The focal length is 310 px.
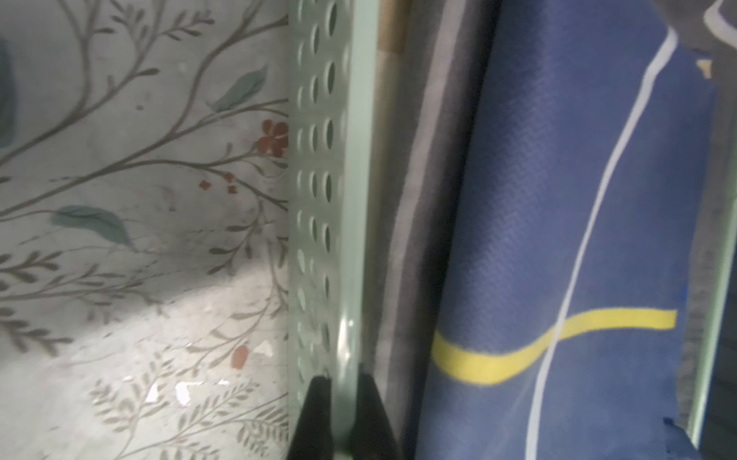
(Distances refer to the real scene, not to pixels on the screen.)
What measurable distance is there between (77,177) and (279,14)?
97 mm

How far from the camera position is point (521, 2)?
0.276ft

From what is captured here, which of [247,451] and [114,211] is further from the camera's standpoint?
[247,451]

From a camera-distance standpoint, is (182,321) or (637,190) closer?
(182,321)

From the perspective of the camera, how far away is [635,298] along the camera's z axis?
168mm

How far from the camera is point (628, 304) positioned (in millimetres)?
167

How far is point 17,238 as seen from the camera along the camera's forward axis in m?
0.091

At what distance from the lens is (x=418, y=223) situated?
10.2 cm

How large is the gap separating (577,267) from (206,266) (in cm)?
14.8

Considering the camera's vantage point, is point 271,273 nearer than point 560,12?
No

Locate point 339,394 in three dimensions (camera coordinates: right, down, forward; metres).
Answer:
(-0.007, 0.036, 0.074)

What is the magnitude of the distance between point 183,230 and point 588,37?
0.484 feet

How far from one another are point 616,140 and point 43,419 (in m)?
0.225

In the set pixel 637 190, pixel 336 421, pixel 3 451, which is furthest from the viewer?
pixel 637 190

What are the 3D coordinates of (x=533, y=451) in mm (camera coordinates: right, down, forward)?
(73, 93, 153)

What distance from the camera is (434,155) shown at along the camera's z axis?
0.097 meters

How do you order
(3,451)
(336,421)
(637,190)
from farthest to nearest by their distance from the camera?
(637,190)
(3,451)
(336,421)

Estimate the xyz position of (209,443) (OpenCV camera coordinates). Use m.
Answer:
(-0.071, 0.089, 0.137)

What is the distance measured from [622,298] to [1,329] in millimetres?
252

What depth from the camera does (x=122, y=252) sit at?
0.108 metres

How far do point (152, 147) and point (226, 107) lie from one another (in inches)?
1.23

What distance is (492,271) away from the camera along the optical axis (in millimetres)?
95

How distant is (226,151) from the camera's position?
121 mm
